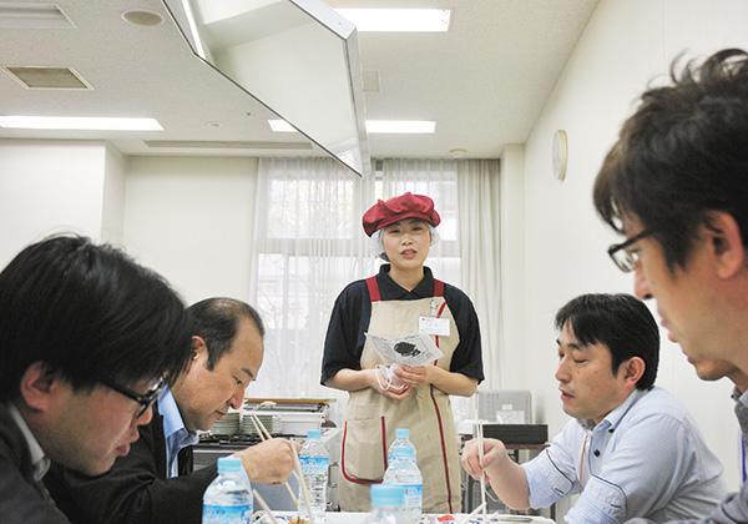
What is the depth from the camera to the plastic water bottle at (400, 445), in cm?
211.5
